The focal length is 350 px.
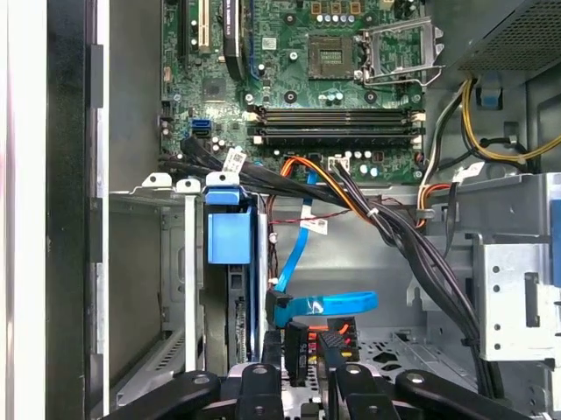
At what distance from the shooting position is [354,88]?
328 mm

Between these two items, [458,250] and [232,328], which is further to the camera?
[458,250]

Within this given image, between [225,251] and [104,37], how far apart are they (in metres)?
0.124

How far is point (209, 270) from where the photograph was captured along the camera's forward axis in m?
0.185

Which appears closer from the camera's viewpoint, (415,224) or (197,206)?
(197,206)

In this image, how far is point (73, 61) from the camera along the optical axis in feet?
0.541

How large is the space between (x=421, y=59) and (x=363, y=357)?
0.898 ft

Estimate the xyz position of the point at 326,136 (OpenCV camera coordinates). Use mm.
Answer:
(42, -67, 301)

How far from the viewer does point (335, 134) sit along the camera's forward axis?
0.312m

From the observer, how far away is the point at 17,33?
0.341m

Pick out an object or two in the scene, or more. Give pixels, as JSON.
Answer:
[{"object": "black wire plug", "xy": [302, 357]}, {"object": "blue cable", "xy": [326, 304]}]

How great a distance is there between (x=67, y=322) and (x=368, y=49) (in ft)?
1.041

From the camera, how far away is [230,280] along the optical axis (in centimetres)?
18.6

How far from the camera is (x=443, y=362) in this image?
10.89 inches

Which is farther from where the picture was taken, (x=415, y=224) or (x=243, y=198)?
(x=415, y=224)

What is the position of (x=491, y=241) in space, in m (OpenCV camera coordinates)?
(0.141, 0.019, 0.228)

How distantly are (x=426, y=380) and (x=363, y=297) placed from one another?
9.3 centimetres

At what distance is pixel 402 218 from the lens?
0.271 m
